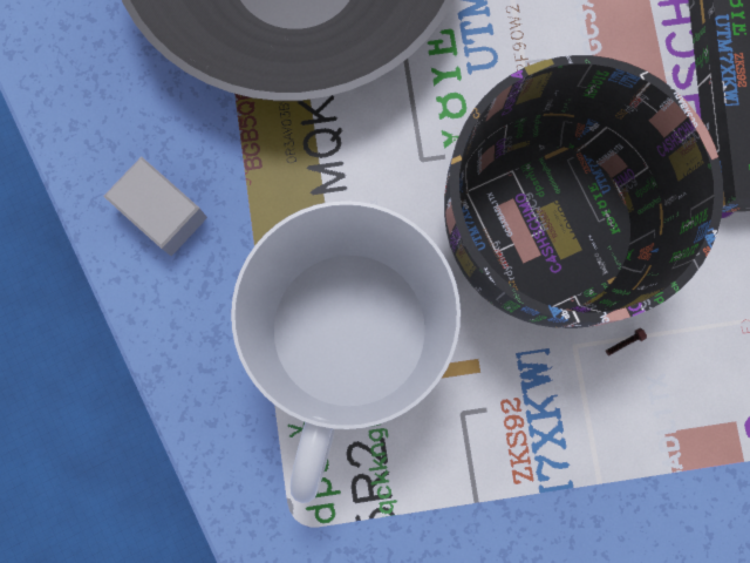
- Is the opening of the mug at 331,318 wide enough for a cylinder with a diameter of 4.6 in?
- no
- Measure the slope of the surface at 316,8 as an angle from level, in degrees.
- 0°
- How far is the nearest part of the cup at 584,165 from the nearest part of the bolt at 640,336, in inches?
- 0.7 in
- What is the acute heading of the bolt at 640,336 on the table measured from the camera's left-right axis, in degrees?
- 28°
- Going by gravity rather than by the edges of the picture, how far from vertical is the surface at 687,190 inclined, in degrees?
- 3°
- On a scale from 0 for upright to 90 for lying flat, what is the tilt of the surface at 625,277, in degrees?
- 15°
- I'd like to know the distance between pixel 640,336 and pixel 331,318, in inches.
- 5.1 in
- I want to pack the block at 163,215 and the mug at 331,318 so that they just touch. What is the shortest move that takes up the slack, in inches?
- 1.7 in
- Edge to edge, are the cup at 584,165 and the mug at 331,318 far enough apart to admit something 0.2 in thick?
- yes
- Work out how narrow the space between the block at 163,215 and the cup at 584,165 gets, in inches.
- 4.0 in
